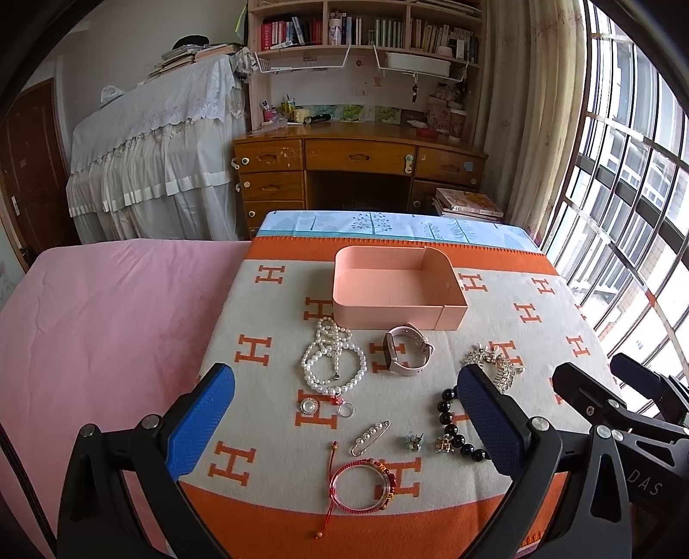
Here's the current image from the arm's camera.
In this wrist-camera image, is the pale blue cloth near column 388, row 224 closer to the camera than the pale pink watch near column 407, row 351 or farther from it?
farther
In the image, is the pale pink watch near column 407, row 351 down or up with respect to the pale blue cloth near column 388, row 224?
down
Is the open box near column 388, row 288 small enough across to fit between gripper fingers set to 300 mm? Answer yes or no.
Yes
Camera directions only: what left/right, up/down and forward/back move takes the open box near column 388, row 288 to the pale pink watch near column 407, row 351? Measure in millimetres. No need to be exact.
right 13; down 81; back 79
